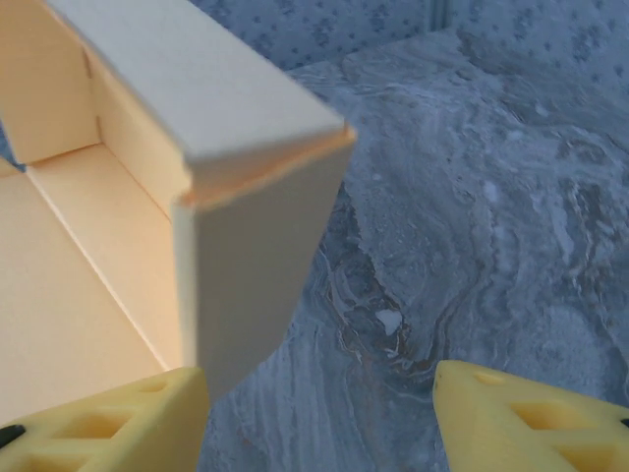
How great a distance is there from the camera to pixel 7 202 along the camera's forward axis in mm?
167

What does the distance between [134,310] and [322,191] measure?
10.6 cm

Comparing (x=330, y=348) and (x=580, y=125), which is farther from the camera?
(x=580, y=125)

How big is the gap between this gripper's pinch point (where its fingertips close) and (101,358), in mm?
92

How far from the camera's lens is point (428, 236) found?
341mm

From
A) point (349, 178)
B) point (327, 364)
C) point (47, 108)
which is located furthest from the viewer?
point (349, 178)

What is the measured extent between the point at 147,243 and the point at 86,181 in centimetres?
4.7

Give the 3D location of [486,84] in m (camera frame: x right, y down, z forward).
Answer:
(0.239, -0.214, 0.535)

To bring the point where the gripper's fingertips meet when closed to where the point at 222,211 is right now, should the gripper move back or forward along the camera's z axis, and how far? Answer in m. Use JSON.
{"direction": "back", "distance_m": 0.030}

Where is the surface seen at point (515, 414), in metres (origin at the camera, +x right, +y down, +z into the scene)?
(0.036, 0.032, 0.069)

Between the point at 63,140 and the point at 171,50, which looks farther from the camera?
the point at 63,140

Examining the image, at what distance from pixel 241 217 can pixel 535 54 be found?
68.5 centimetres

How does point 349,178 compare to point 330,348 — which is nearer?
point 330,348

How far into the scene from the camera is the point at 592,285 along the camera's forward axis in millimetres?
283

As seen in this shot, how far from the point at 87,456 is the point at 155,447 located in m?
0.01

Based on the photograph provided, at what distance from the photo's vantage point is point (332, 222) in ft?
1.22

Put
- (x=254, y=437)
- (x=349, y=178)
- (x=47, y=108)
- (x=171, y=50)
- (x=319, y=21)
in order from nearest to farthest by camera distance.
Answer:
(x=171, y=50) → (x=47, y=108) → (x=254, y=437) → (x=349, y=178) → (x=319, y=21)

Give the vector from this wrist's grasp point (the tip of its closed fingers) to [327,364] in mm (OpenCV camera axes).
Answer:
(7, 53, 173)

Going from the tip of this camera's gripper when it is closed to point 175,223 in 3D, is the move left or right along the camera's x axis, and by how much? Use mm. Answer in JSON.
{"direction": "left", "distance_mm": 24}

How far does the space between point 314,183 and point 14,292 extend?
13.8cm

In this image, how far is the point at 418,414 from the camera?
0.770ft

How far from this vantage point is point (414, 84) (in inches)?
22.27

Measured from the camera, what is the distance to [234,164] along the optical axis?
0.06 m

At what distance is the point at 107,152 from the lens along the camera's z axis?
192 mm

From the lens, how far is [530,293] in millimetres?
285

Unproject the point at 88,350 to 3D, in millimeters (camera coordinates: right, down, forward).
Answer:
(-83, 42, 139)
